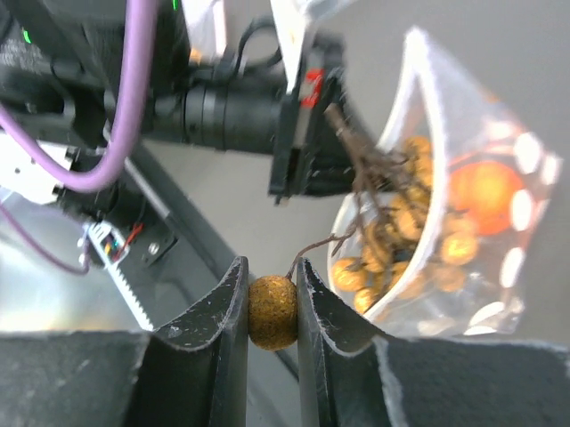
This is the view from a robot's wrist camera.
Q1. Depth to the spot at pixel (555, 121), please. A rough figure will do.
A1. 405 mm

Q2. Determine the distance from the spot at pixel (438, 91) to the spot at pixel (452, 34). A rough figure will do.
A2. 339 mm

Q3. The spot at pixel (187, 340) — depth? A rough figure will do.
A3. 67 mm

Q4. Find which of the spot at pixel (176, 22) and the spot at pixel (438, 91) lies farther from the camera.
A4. The spot at pixel (438, 91)

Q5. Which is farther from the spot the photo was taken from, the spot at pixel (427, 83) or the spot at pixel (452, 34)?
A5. The spot at pixel (452, 34)

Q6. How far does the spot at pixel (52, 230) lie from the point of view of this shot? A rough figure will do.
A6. 617 mm

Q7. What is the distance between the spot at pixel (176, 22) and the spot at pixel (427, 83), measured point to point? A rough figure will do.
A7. 154 mm

